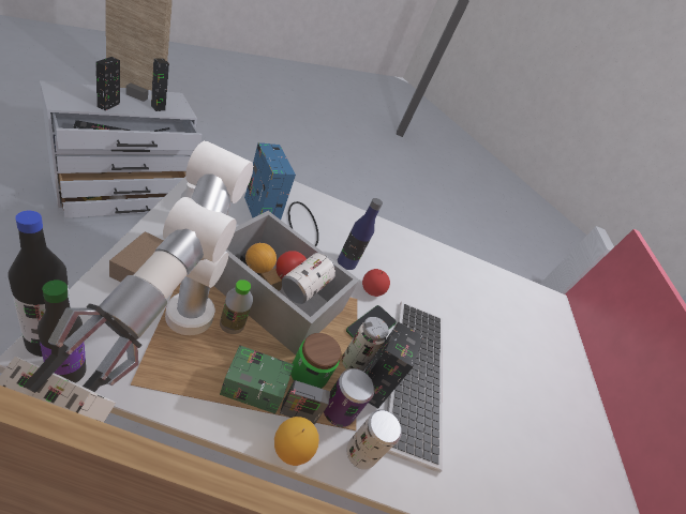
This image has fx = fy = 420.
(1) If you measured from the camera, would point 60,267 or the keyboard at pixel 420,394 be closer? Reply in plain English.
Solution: Point 60,267.
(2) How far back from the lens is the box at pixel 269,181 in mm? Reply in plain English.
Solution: Roughly 1104 mm.
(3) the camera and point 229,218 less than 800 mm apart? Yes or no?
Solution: yes
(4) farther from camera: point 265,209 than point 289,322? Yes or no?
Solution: yes
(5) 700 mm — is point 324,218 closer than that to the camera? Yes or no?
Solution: no
